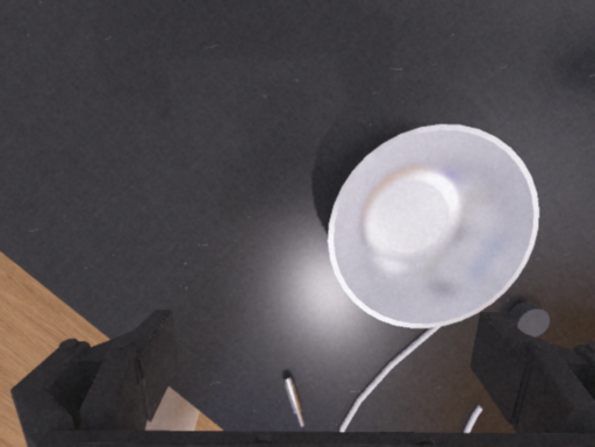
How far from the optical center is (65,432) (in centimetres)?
7.7

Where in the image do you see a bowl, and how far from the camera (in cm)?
(434, 226), 26.0 cm

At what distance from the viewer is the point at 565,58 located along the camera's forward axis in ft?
0.77

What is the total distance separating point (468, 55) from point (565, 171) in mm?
116

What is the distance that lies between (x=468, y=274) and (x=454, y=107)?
0.394 feet

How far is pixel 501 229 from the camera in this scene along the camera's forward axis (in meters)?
0.24

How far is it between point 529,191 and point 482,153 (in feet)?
0.12

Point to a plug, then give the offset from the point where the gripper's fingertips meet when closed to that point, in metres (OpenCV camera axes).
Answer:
(293,397), offset (-0.013, 0.107, 0.168)

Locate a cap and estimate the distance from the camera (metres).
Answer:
[529,318], 0.277 metres

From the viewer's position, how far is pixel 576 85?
24.0cm

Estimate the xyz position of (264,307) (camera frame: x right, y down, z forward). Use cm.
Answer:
(-2.7, 6.8, 27.8)

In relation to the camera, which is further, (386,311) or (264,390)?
(264,390)

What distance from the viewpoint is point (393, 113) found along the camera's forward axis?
0.24m

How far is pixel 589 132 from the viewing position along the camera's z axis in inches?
9.82

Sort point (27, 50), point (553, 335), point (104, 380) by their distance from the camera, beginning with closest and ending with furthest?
point (104, 380) < point (27, 50) < point (553, 335)

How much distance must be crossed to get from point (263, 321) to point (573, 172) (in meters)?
0.27

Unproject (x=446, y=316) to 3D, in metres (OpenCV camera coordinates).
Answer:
(0.105, 0.065, 0.239)

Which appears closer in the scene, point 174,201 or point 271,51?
point 271,51

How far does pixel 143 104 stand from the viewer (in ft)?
0.76

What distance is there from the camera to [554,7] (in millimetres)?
226
